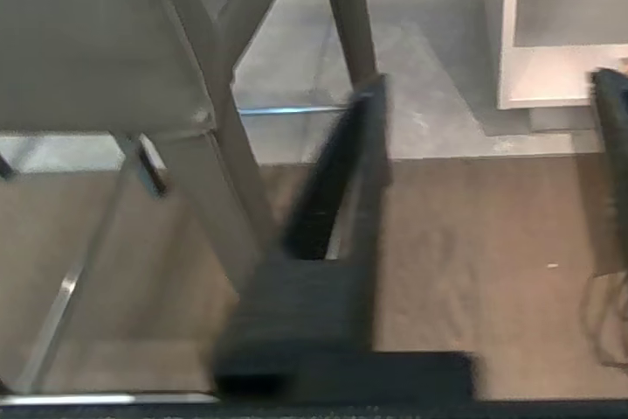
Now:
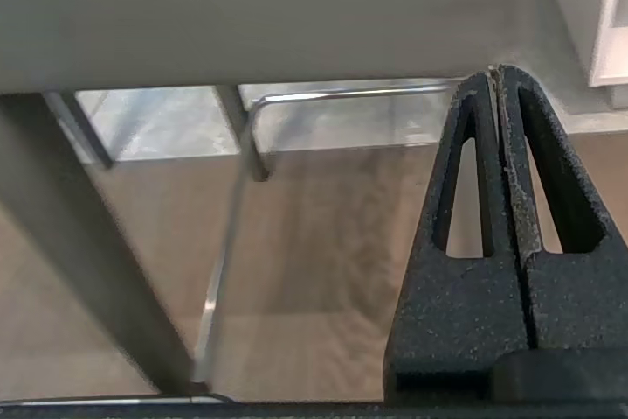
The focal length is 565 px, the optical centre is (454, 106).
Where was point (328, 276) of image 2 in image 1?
[205, 302]
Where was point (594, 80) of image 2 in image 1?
[502, 103]
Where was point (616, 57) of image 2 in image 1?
[528, 78]
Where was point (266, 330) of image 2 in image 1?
[130, 357]
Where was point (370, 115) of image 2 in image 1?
[281, 131]
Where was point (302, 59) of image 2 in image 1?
out of view
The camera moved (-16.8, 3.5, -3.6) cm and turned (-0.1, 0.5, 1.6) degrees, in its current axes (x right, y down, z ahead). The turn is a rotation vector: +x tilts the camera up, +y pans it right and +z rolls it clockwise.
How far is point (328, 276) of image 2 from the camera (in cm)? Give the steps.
Match in image 1: (205, 302)
Lens distortion: small
Corrected for the turn = (205, 302) rotated by (0.1, -0.5, -1.6) degrees = (205, 309)
Parallax in x = 205 - 328 = -123 px
Pixels from centre = 205 - 454 = -249 px
Depth = (focal length · move right - pixels from centre · move ahead) / parallax = (565 · (-16.8) - (-249) · (-3.6)) / (-123) = (-9492 - 896.4) / (-123) = -10388.4 / (-123) = 84.5 cm
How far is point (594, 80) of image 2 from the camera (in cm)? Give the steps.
Match in image 1: (502, 103)
Lens distortion: small
Corrected for the turn = (502, 103) rotated by (0.1, -0.5, -1.6) degrees = (497, 101)
Parallax in x = 497 - 594 = -97 px
Pixels from centre = 497 - 454 = 43 px
Depth = (focal length · move right - pixels from centre · move ahead) / parallax = (565 · (-16.8) - 43 · (-3.6)) / (-97) = (-9492 - (-154.8)) / (-97) = -9337.2 / (-97) = 96.3 cm
